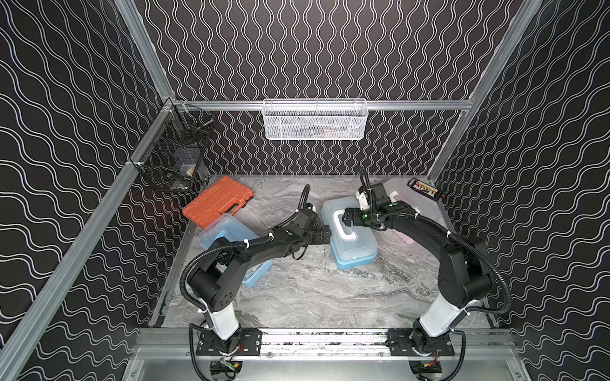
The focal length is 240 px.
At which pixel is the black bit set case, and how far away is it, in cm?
(421, 187), 115.6 cm
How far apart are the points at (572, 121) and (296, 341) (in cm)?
96.5
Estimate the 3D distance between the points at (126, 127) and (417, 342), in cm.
107.0
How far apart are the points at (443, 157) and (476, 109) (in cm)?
24.8
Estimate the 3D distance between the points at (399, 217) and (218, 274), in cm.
46.7
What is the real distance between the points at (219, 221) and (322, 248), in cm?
42.2
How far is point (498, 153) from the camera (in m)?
0.82
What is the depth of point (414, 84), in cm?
91.0
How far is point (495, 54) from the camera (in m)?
0.81
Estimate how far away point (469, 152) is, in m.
0.99
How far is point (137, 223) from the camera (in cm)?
77.0
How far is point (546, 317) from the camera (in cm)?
64.5
